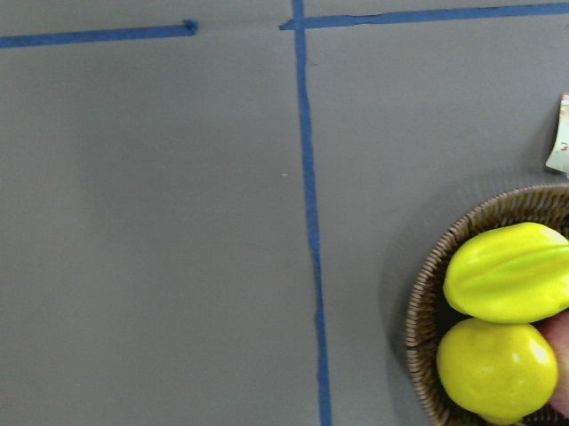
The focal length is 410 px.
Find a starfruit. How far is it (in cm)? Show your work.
Pixel: (508, 272)
Edge pixels: (506, 226), (506, 322)
Size in the image = 322 - 226 = 96 px
Physical size ≈ 7.2 cm
Distance = focal length * physical size / size in the image = 410 * 7.2 / 96 = 30.8 cm
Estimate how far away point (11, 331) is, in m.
0.34
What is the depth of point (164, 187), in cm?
34.7
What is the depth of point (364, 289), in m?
0.35
